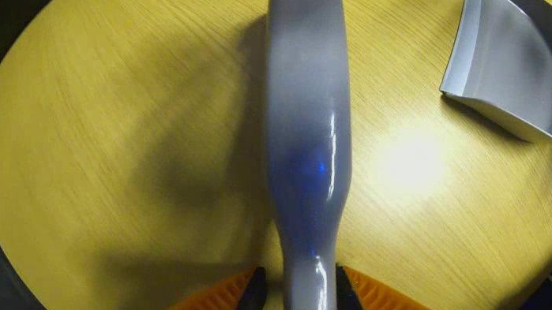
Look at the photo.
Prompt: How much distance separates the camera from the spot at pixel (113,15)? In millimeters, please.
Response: 159mm

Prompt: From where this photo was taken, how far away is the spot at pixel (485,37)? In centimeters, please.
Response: 14.4cm

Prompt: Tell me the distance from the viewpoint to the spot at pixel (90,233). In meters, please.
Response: 0.166m

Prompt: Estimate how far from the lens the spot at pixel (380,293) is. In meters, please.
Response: 0.103m

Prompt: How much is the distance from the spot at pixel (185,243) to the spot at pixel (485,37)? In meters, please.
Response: 0.315m

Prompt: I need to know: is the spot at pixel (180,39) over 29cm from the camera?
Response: nope

